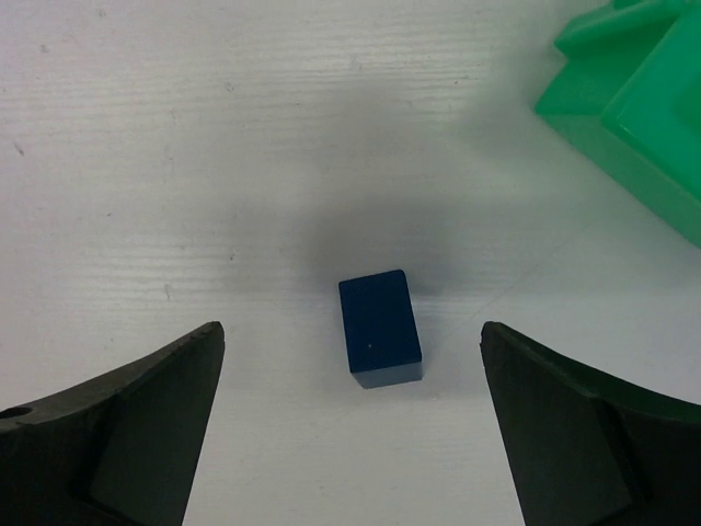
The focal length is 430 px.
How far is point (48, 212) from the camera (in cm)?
17.3
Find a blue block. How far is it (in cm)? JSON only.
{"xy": [383, 345], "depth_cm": 16.7}
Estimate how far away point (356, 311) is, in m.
0.175
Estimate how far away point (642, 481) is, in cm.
6.7
